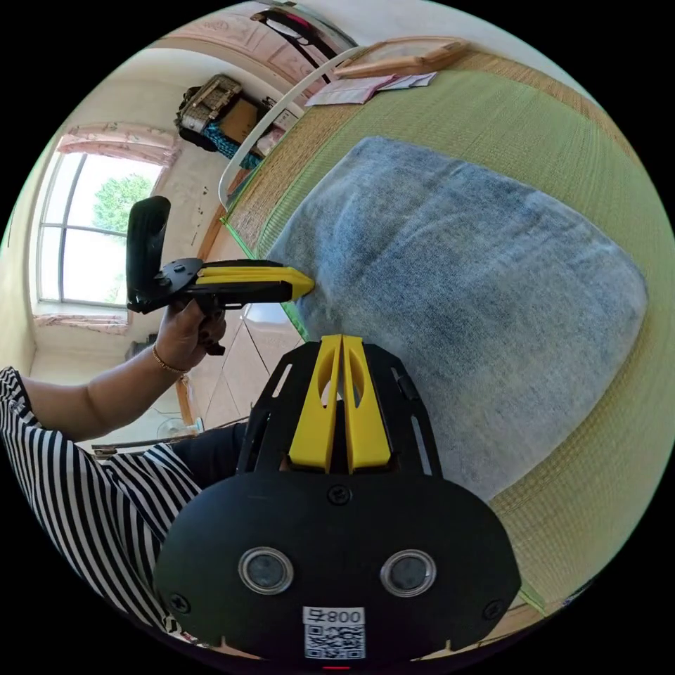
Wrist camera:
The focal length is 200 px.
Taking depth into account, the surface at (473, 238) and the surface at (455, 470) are 19 cm apart.
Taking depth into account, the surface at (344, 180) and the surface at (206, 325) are 23 cm apart.
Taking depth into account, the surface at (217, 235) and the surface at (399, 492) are 285 cm apart.
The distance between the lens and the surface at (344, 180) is 19 cm.
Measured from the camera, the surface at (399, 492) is 4 cm away.
